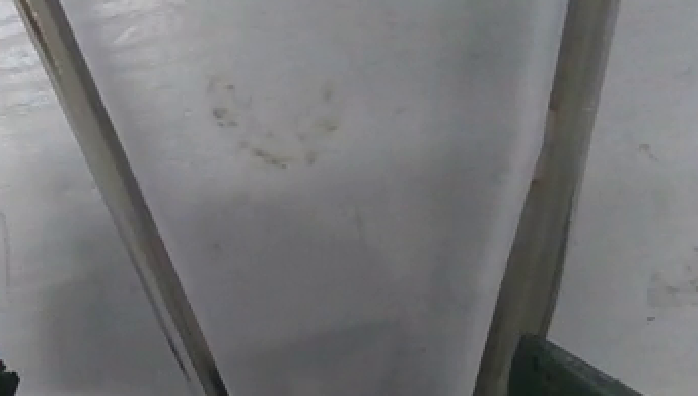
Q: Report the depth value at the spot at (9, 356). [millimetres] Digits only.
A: 168
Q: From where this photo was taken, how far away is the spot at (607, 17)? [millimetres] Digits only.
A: 170
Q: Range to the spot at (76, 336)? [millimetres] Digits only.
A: 168
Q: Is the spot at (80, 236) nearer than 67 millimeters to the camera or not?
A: no
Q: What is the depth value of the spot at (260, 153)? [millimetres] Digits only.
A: 166
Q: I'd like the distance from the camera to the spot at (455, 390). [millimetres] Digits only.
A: 180
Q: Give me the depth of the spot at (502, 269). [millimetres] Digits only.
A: 177
